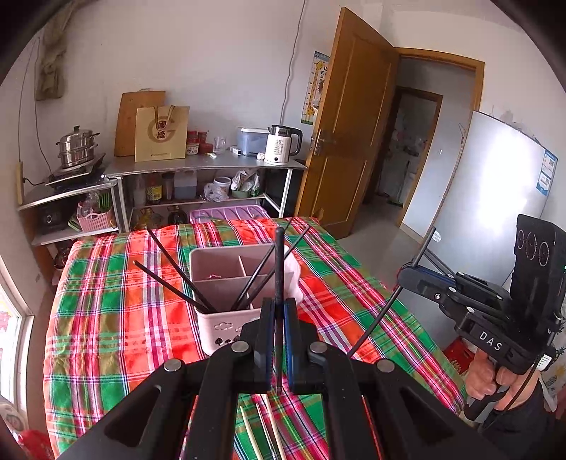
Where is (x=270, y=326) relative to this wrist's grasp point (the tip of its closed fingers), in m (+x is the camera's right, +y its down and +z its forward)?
(-0.004, 0.001, -0.038)

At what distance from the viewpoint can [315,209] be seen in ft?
5.401

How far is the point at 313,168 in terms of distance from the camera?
1.396m

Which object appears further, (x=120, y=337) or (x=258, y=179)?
(x=258, y=179)

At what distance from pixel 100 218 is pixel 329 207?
163.1cm

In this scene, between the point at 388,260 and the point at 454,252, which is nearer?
the point at 454,252

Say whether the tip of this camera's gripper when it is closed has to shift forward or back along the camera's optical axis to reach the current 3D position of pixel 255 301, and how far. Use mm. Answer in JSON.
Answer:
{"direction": "forward", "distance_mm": 184}

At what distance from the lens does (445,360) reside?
1.093 ft

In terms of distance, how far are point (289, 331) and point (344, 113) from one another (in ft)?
5.101

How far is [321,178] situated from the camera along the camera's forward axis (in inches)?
58.30

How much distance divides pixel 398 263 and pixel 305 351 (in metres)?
2.266

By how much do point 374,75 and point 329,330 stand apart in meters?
1.757

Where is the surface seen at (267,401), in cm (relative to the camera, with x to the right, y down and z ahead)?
(-1.9, 22.1, 25.7)

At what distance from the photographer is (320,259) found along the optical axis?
0.566 meters

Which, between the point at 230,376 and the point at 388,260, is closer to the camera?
the point at 230,376

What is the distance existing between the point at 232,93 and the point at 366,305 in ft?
5.010

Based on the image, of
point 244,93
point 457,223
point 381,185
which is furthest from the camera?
point 381,185

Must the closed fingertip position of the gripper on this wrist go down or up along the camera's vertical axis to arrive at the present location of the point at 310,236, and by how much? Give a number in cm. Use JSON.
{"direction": "up", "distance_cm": 6.9}

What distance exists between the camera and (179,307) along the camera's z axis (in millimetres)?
358

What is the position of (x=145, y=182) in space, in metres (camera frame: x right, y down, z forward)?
(-0.882, -0.428, 1.175)

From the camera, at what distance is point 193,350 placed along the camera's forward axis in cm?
29.9

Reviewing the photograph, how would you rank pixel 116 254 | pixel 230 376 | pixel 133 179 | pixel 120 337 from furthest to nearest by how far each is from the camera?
1. pixel 133 179
2. pixel 116 254
3. pixel 120 337
4. pixel 230 376

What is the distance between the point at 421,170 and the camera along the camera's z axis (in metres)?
2.293

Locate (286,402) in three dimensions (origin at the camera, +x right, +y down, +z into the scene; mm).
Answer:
(9, 227, 261)

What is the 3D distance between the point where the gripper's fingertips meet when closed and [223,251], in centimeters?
20.3

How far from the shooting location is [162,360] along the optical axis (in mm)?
268

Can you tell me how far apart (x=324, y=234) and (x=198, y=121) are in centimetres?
121.6
